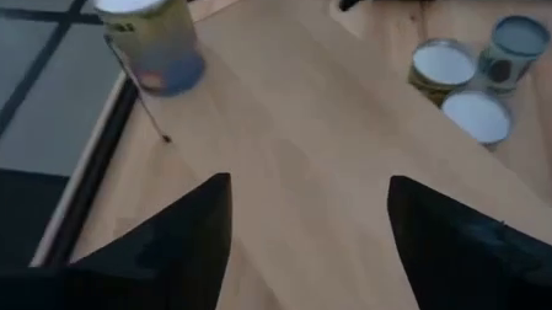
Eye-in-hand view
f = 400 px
How wide is the tall can located at 516,48 where the fingers would close on it? No need to be exact. Spell it out.
five centimetres
In this picture, how far from the camera is the tall can located at 516,48? No need to be exact. Spell it out.
forty-five centimetres
What is the depth value of the white-topped can located at 443,70? No need to be exact. Spell it out.
forty-two centimetres
